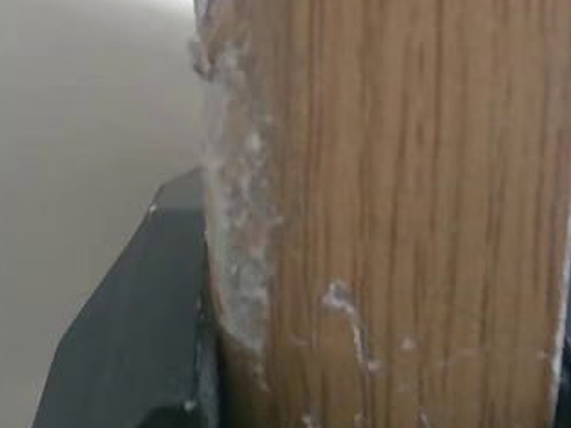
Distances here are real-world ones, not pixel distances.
Kindly provide the distance between the spot at <382, 381> and the spot at <327, 99>.
Answer: 2.4 centimeters
Estimate how far from the lens the spot at <236, 339> is.
Answer: 6.3 centimeters
Depth estimate for the spot at <290, 277>, please.
Answer: 5.9 centimeters
Distance of the spot at <382, 381> from the lens?
Answer: 6.1 centimeters
From where this photo was taken, how far away is the spot at <327, 99>?
Answer: 5.6 centimeters
